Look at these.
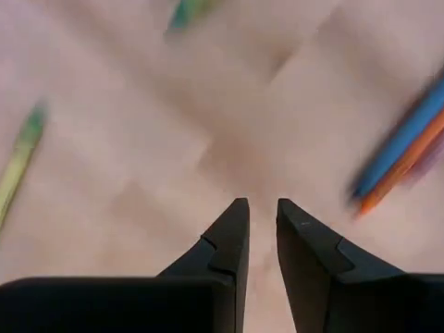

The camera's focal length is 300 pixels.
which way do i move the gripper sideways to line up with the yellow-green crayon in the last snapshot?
left
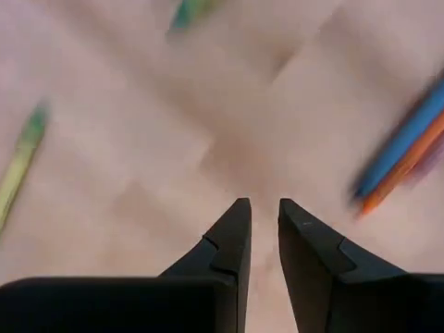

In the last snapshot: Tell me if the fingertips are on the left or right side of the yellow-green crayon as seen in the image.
right
